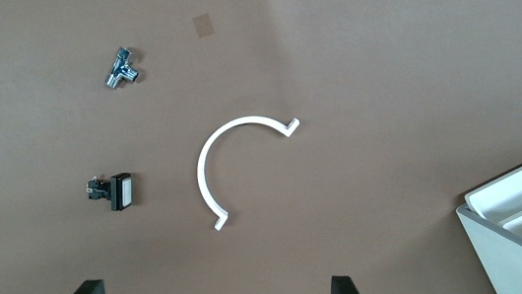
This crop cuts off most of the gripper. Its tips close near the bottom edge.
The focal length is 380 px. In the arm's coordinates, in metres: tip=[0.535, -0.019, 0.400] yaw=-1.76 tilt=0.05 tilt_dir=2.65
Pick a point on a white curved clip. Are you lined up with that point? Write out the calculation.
White curved clip: at (288, 129)
Where the gripper would land: (241, 147)
Error right in the image ≈ 0.067 m
Error up in the image ≈ 0.026 m
Image right, in the arm's axes = (cos(yaw), sin(yaw)) = (cos(-1.76), sin(-1.76)) = (-0.188, -0.982)
Image up, in the arm's axes = (-sin(yaw), cos(yaw)) = (0.982, -0.188)
Move = error right × image right + error up × image up = 0.067 × (-0.188, -0.982) + 0.026 × (0.982, -0.188) = (0.013, -0.071) m
New position = tip + move = (0.535, -0.019) + (0.013, -0.071) = (0.548, -0.090) m
Length of the move = √(0.013² + (-0.071)²) = 0.072 m
Lined up (within 0.02 m)? 0.072 ≥ 0.02, so no
